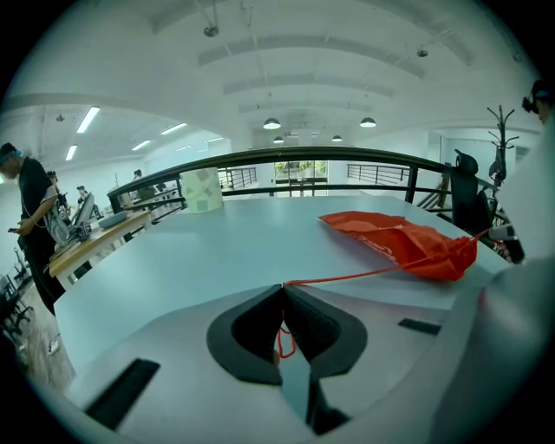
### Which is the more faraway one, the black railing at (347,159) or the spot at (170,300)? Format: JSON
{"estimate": "black railing at (347,159)"}

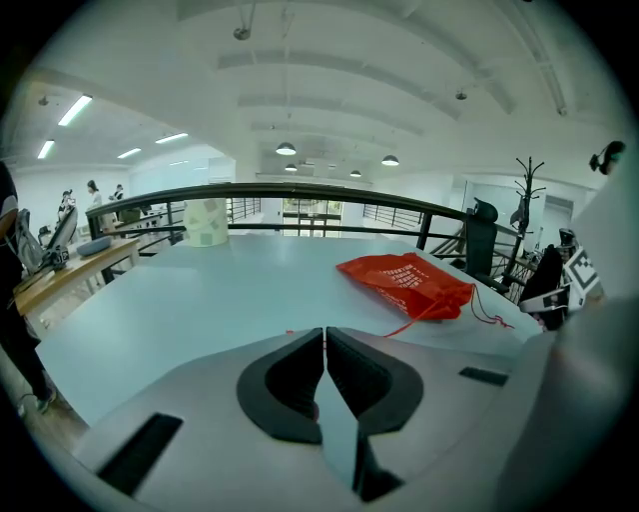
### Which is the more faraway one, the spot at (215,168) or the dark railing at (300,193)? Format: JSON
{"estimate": "spot at (215,168)"}

